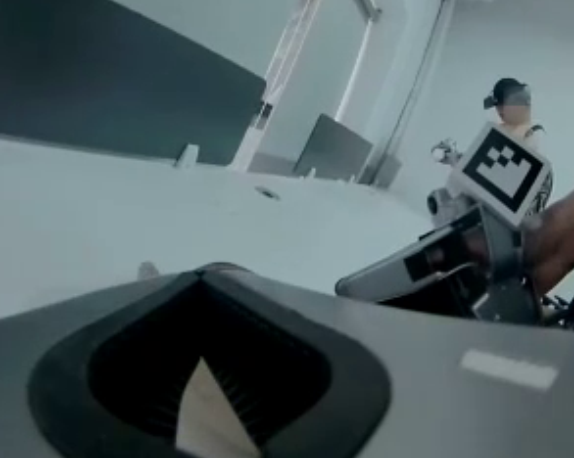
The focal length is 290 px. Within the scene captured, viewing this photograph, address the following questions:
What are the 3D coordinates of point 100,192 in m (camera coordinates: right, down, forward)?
(-0.247, -0.037, 0.348)

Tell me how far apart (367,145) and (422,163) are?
1.516 m

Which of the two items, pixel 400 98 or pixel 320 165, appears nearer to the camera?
pixel 320 165

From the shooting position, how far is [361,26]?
1467mm

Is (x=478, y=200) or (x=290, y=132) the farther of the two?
(x=290, y=132)

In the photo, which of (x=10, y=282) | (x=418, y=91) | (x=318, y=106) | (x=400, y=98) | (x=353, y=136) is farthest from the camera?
(x=418, y=91)

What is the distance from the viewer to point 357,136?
1.377 meters

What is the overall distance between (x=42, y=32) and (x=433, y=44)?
3146 millimetres

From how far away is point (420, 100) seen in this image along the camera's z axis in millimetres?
2673

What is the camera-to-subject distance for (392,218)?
1.281m

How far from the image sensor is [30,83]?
0.868 ft

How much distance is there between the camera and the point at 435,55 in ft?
8.059

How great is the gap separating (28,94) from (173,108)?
0.262 meters

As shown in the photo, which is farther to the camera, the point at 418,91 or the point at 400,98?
the point at 418,91

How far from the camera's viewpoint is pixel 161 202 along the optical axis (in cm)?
42.4

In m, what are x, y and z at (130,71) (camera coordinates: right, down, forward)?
(-0.242, -0.241, 0.373)

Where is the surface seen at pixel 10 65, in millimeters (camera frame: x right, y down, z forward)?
(-347, -188, 229)

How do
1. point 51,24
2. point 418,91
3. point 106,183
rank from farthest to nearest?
point 418,91, point 106,183, point 51,24

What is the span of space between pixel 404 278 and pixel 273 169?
1.233m

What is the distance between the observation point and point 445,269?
24.1cm

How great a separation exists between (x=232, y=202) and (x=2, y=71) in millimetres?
450

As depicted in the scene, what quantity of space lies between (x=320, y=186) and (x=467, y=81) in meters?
2.427

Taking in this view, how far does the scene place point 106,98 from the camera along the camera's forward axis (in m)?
0.371
